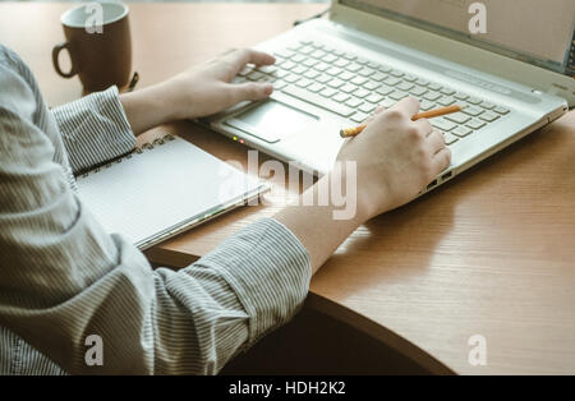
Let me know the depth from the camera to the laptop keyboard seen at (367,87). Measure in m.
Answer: 1.090
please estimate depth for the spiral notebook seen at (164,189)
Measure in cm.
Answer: 96.8
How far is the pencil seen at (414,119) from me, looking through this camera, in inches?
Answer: 39.2
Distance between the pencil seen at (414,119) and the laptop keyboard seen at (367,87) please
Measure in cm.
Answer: 11.0
